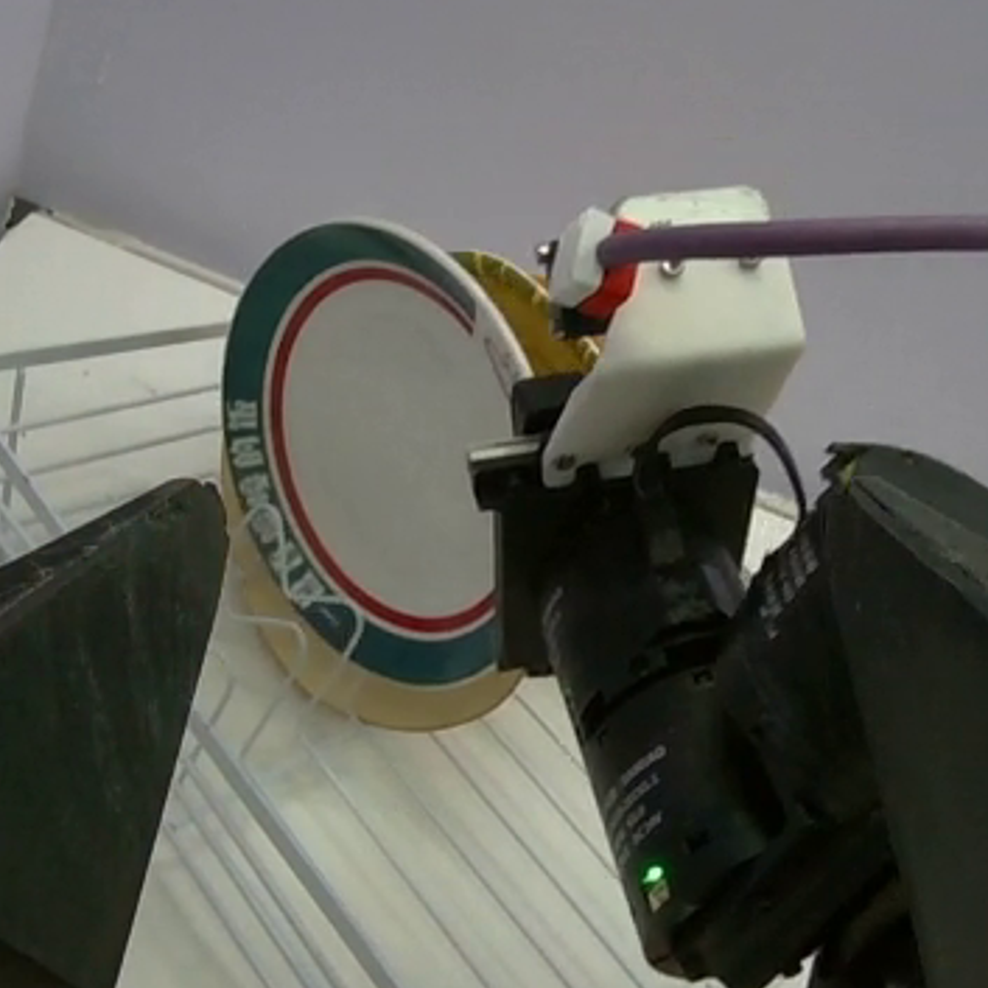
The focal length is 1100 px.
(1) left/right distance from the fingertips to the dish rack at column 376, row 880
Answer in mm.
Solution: left by 76
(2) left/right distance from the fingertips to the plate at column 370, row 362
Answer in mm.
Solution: left by 76
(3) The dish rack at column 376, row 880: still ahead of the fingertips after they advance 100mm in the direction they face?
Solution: nope
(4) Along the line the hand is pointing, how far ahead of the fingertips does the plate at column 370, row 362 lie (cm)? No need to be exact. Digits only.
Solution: 21
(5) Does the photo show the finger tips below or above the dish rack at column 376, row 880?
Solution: above
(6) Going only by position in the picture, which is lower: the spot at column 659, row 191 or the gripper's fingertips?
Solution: the gripper's fingertips
